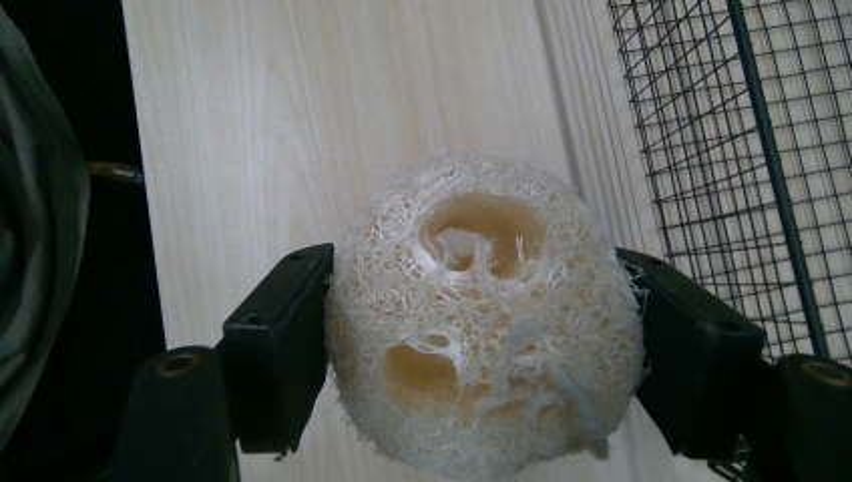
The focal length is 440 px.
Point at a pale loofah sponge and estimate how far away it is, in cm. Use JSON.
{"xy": [483, 326], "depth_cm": 7.4}
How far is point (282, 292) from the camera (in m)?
0.076
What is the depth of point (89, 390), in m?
0.283
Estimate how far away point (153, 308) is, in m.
0.308
